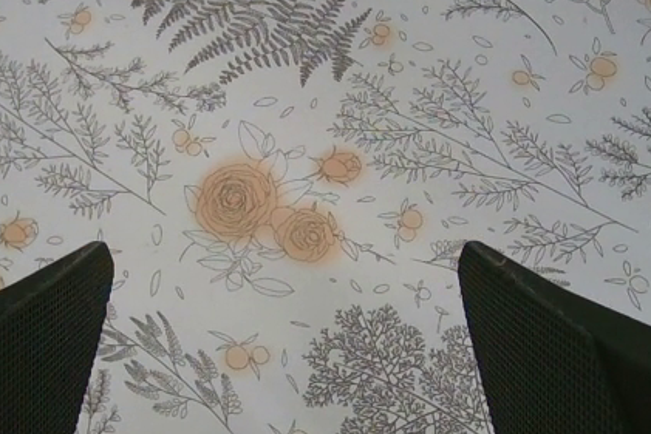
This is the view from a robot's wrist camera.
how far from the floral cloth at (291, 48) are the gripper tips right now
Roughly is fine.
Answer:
Around 8 in.
